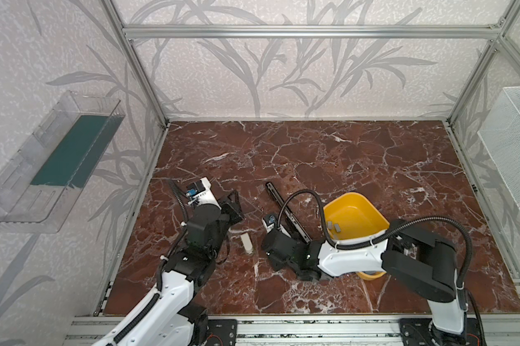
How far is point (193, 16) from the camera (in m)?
0.946
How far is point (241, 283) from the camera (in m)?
0.839
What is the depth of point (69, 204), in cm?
61.9
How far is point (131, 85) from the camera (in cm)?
105.8
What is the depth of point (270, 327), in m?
0.780
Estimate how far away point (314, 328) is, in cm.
77.5
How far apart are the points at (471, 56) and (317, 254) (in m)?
0.894
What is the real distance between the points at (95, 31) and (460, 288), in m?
1.091
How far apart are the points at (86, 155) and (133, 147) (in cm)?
44.5
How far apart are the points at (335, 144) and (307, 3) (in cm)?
50.2
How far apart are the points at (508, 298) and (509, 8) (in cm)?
83.7
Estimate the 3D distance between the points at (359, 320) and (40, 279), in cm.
76.6
